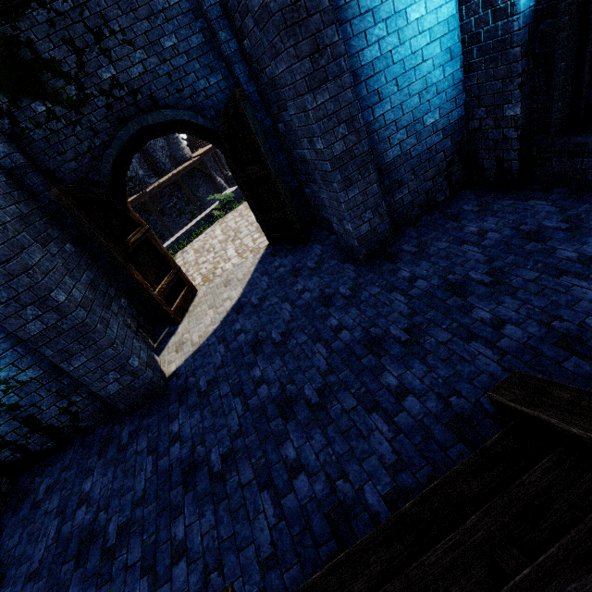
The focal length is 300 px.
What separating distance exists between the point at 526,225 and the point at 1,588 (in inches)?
353

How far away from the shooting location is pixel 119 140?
19.8ft

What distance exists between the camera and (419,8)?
181 inches

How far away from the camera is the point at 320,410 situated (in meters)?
3.79

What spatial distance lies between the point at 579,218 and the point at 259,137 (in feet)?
18.5

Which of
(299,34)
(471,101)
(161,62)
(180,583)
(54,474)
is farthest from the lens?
(161,62)

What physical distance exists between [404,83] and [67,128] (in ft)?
21.1

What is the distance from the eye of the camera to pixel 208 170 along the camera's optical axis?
27.9m

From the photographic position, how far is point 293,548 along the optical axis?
2797 millimetres

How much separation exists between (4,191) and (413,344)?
6.97 metres

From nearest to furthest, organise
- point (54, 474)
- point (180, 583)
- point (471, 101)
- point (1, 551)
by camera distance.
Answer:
point (180, 583), point (1, 551), point (54, 474), point (471, 101)

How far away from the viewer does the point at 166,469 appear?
4.09 m

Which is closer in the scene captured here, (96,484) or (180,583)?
(180,583)

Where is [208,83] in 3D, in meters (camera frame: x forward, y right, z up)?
(6.42, -1.90, 4.61)

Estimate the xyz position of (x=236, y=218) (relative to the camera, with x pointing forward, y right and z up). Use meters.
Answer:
(12.11, -2.44, 3.16)

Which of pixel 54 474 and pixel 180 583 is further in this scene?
pixel 54 474

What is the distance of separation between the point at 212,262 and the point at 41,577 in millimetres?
7411

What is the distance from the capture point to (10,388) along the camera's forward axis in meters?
4.66

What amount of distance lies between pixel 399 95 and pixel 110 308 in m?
6.66

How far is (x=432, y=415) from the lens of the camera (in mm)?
3174

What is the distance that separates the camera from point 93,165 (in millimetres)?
6266

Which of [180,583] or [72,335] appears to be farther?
[72,335]

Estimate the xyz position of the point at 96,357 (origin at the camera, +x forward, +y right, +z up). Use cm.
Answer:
(466, -314, -97)
